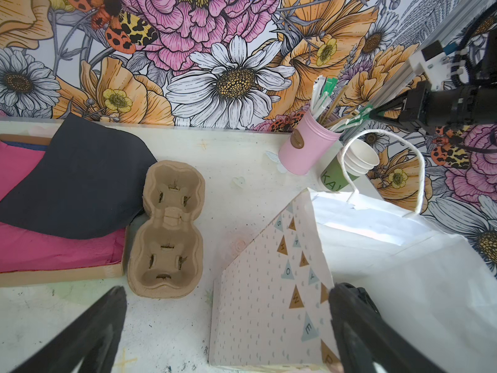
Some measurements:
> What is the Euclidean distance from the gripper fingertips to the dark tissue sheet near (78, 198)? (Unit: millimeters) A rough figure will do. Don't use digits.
Three hundred thirty-three millimetres
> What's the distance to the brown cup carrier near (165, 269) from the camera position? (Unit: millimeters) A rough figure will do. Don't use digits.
Three hundred thirty-five millimetres
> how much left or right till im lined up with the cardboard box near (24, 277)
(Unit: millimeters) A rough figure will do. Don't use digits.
Two hundred fifty-five millimetres left
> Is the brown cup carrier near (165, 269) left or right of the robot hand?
Left
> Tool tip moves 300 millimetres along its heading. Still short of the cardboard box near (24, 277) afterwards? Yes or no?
No
